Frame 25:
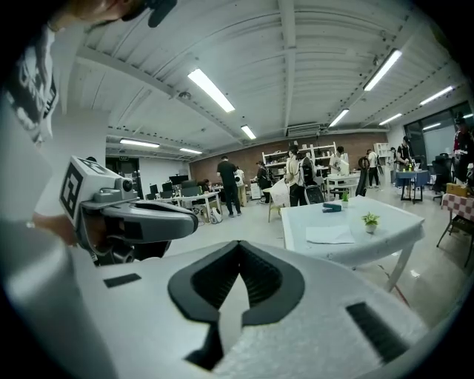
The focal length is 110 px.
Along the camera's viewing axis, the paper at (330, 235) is 0.4 m out.
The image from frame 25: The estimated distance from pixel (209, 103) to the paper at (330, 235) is 3.1 m.
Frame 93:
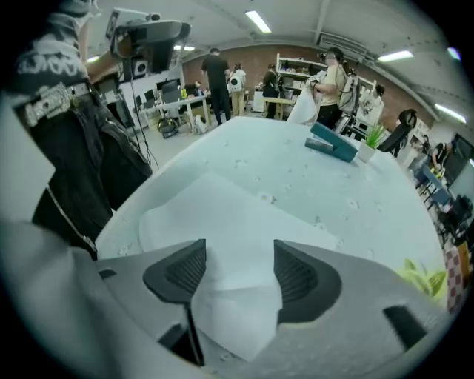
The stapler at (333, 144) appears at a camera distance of 0.2 m.
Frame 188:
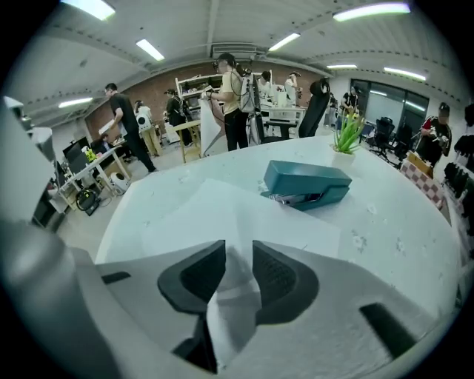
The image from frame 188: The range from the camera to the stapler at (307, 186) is 0.1 m.
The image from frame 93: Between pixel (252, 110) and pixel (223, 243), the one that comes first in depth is pixel (223, 243).
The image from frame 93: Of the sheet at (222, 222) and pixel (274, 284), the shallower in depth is pixel (274, 284).
